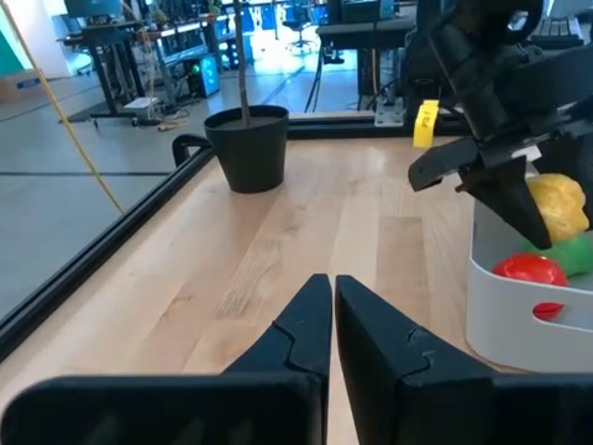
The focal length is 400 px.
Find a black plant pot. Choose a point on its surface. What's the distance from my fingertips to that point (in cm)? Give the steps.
Where the fingertips would meet: at (335, 296), depth ≈ 11.0 cm
Black plant pot: at (250, 147), depth ≈ 51.8 cm
Ahead = object depth - fingertip depth = 51.8 - 11.0 = 40.8 cm
Right of the fingertips ≈ -7.3 cm
Down from the fingertips ≈ -12.1 cm
Total distance = √(ahead² + right² + down²) = √(40.8² + (-7.3)² + (-12.1)²) = 43.2 cm
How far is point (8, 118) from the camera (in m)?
5.09
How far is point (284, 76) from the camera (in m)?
5.04
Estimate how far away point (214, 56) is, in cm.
523.1
